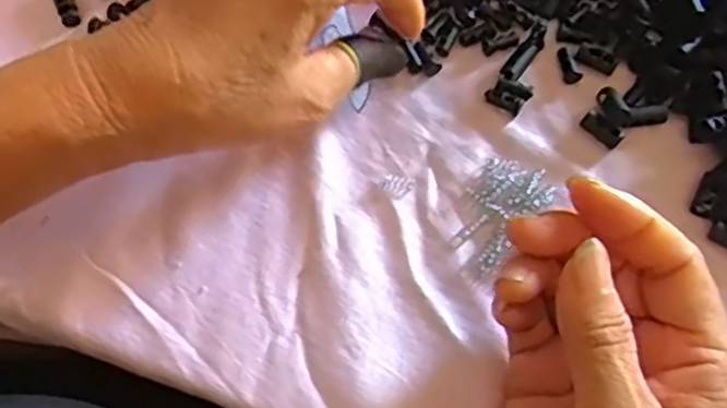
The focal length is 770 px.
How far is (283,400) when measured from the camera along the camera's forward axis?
11.77 inches

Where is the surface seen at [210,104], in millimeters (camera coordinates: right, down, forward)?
(-53, -34, 266)

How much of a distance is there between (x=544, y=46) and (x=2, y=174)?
0.231m

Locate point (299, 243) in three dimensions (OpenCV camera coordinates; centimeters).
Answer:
(-2.7, 1.7, 32.1)

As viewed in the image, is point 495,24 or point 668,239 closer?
point 668,239

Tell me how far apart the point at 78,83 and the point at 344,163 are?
11.7cm

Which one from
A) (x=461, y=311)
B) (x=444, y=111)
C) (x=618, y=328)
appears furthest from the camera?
(x=444, y=111)

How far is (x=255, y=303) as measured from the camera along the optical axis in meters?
0.312

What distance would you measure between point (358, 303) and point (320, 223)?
38 mm

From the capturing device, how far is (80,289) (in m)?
0.316

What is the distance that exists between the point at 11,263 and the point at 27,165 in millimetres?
83

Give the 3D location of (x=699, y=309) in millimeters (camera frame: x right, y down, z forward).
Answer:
(108, 34, 247)

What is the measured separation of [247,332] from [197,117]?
9.2 cm

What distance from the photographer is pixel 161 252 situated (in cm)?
32.2

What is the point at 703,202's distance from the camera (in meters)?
0.317

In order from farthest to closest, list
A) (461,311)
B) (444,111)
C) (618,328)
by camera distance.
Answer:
(444,111) > (461,311) > (618,328)

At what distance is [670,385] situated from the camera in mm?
242

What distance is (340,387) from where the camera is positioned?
298 millimetres

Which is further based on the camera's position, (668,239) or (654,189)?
(654,189)

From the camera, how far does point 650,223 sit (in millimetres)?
251

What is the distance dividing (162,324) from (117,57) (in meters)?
0.109

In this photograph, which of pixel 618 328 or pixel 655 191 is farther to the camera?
pixel 655 191

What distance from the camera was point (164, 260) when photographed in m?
0.320
